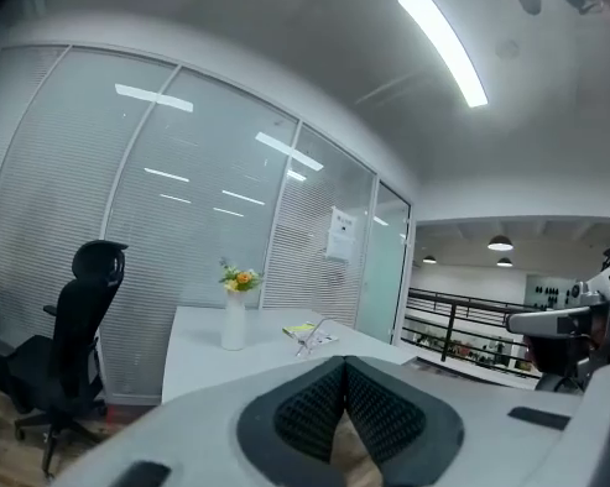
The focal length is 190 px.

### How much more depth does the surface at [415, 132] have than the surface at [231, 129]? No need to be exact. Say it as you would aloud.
One hundred fifteen centimetres

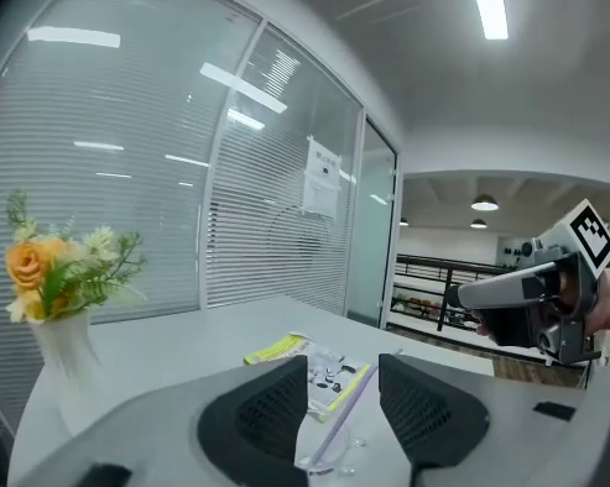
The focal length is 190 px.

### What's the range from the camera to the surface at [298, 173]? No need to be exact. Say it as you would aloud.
One hundred eleven centimetres

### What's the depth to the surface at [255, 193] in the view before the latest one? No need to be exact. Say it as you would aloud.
One hundred thirty-nine centimetres

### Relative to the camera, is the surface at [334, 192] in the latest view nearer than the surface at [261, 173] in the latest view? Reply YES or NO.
NO

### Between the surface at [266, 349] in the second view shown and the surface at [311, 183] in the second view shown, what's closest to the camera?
The surface at [266, 349] in the second view shown

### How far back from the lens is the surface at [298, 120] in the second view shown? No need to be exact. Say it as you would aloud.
One hundred seven centimetres

